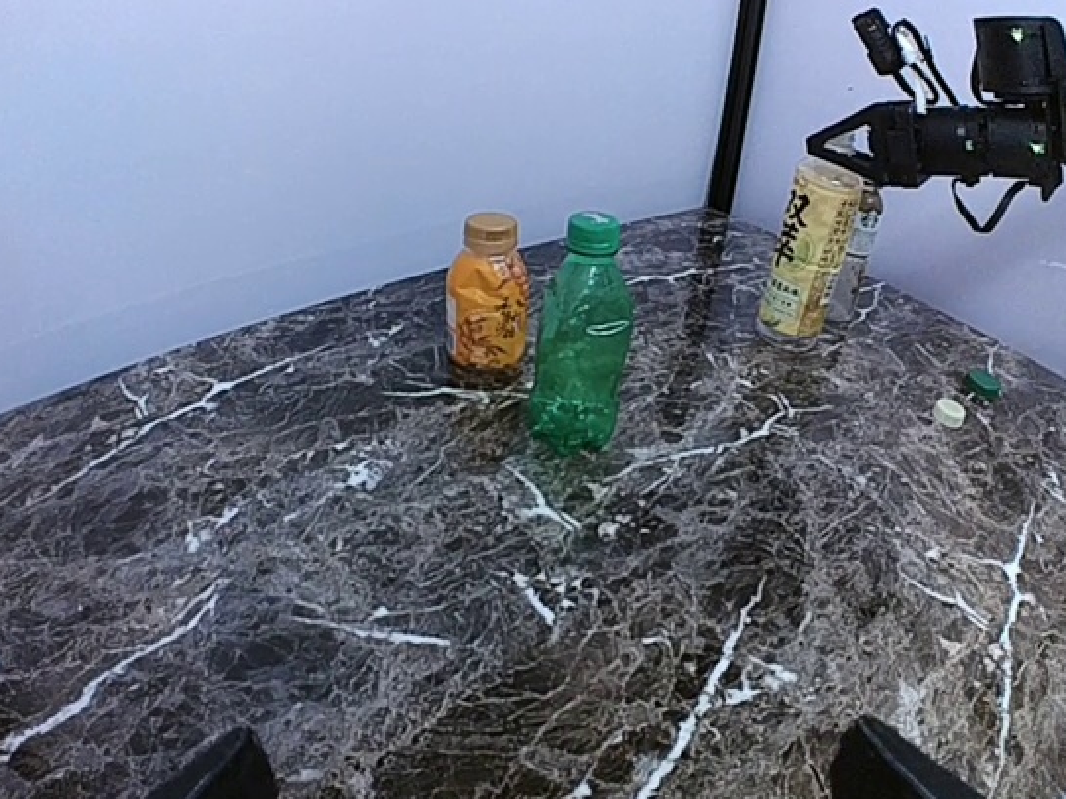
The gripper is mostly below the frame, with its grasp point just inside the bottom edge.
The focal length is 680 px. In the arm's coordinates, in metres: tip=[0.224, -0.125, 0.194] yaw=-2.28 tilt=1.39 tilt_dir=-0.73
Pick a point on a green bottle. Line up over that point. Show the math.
Green bottle: pixel (589, 309)
Where the gripper would land: below the image
Offset right in the image ≈ 0.035 m
Offset up in the image ≈ 0.314 m
Image right, in the arm's axes = (cos(yaw), sin(yaw)) = (cos(-2.28), sin(-2.28)) = (-0.651, -0.759)
Image up, in the arm's axes = (-sin(yaw), cos(yaw)) = (0.759, -0.651)
Move = offset right · image right + offset up · image up = 0.035 · (-0.651, -0.759) + 0.314 · (0.759, -0.651) = (0.216, -0.231) m
Target = tip + move = (0.224, -0.125) + (0.216, -0.231) = (0.440, -0.356) m
Distance to move = √(0.216² + (-0.231)²) = 0.316 m
Lined up to begin with (within 0.02 m)? 0.316 ≥ 0.02, so no
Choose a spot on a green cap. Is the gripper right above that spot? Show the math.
Green cap: pixel (592, 233)
Where the gripper would land: below the image
Offset right in the image ≈ 0.032 m
Offset up in the image ≈ 0.322 m
Image right, in the arm's axes = (cos(yaw), sin(yaw)) = (cos(-2.28), sin(-2.28)) = (-0.651, -0.759)
Image up, in the arm's axes = (-sin(yaw), cos(yaw)) = (0.759, -0.651)
Move = offset right · image right + offset up · image up = 0.032 · (-0.651, -0.759) + 0.322 · (0.759, -0.651) = (0.224, -0.234) m
Target = tip + move = (0.224, -0.125) + (0.224, -0.234) = (0.448, -0.359) m
Distance to move = √(0.224² + (-0.234)²) = 0.324 m
Lined up (within 0.02 m)? 0.324 ≥ 0.02, so no
